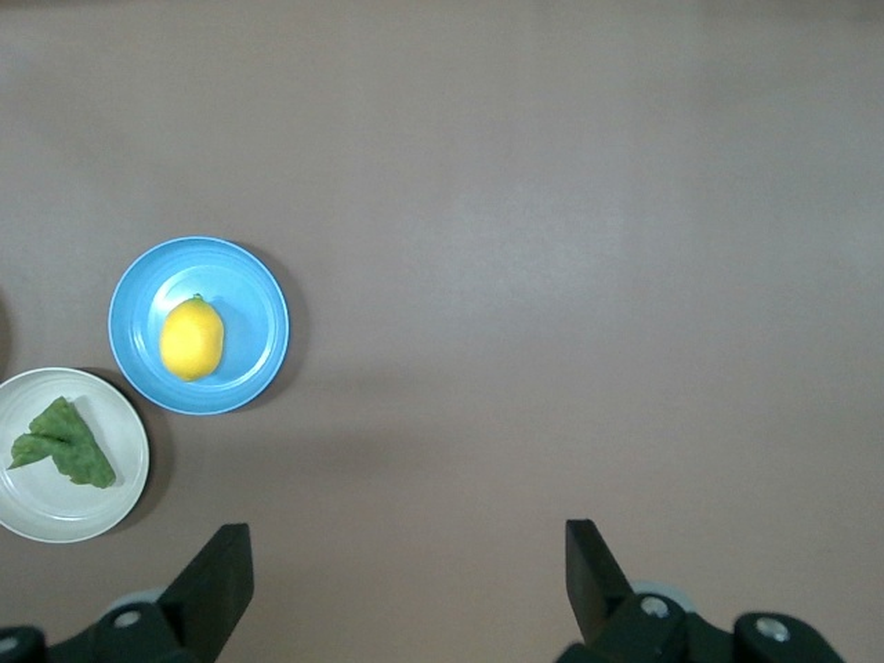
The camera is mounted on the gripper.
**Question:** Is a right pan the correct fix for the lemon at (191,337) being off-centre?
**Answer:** no

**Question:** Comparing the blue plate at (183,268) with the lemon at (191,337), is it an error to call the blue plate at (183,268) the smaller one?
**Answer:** yes

